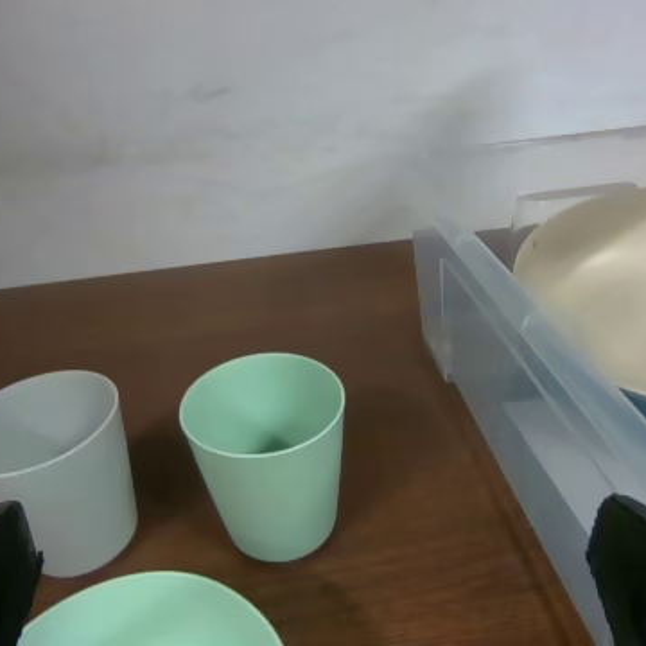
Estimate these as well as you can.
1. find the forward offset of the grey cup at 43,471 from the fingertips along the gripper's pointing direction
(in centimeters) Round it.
12
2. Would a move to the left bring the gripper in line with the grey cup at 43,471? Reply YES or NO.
YES
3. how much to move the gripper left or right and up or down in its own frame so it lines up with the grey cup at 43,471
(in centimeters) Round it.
12 left; 9 down
